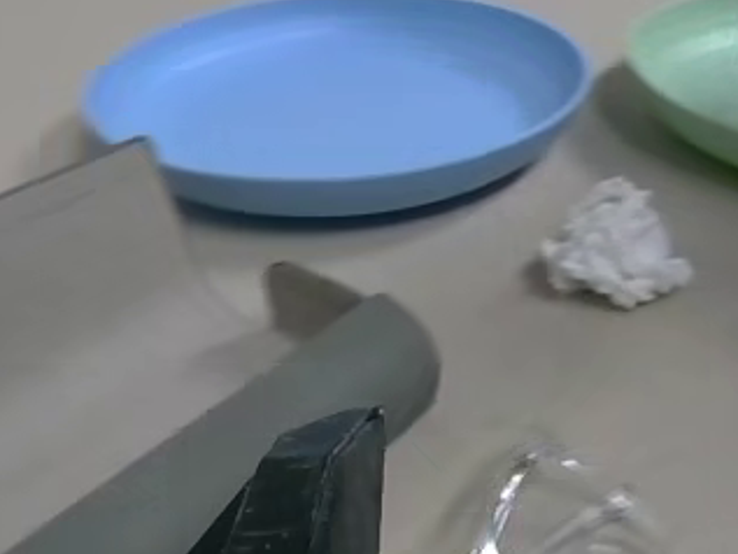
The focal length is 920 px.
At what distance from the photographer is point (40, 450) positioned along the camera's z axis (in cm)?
22.5

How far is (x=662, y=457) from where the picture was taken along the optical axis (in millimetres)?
211

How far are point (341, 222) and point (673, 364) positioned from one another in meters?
0.120

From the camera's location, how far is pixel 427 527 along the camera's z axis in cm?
19.9

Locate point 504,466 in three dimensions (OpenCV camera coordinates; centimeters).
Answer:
(3.2, 4.5, 21.2)

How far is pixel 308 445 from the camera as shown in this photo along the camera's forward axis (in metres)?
0.086

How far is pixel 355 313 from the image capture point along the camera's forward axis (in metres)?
0.215

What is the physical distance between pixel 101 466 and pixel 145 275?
0.060 meters

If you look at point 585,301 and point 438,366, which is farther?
point 585,301

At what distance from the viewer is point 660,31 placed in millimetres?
397

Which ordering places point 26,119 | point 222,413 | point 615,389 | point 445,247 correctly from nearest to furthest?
point 222,413 < point 615,389 < point 445,247 < point 26,119

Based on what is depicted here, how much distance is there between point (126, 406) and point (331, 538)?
0.565ft

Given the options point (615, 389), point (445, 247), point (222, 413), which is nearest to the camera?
point (222, 413)

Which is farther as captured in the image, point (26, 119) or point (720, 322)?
point (26, 119)

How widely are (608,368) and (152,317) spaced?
0.409ft

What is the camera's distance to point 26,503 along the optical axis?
21.1 cm

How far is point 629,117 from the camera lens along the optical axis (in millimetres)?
358

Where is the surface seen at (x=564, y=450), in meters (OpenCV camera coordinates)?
(0.047, 0.042, 0.215)

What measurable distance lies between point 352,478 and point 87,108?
27.5cm

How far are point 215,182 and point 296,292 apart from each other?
0.071m

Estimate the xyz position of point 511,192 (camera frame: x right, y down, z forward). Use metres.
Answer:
(0.049, -0.029, 0.318)

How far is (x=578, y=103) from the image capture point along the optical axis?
1.053ft

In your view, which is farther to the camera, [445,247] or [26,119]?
[26,119]
